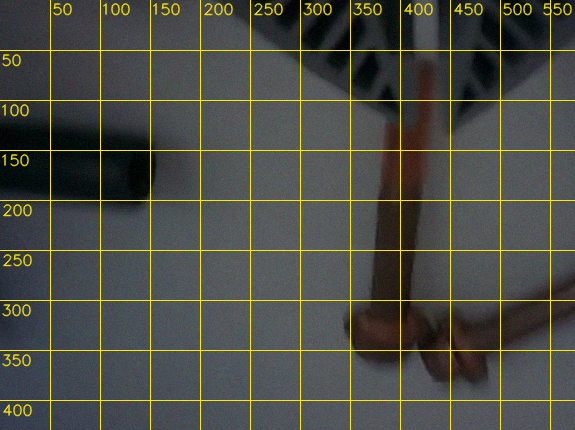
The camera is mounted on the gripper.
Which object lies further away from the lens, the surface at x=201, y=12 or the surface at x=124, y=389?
the surface at x=201, y=12
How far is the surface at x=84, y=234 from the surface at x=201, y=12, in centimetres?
~13.3 cm
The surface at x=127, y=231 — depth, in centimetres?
~21.2 cm
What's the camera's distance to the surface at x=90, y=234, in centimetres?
~20.8 cm
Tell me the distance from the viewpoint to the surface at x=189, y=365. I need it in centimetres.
~19.8 cm
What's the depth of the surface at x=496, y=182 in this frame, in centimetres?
~22.3 cm
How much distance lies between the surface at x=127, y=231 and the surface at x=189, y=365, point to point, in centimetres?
~7.1 cm
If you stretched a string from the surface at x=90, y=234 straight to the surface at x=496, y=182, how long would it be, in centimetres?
~20.3 cm
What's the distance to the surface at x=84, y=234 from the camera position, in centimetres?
~20.8 cm
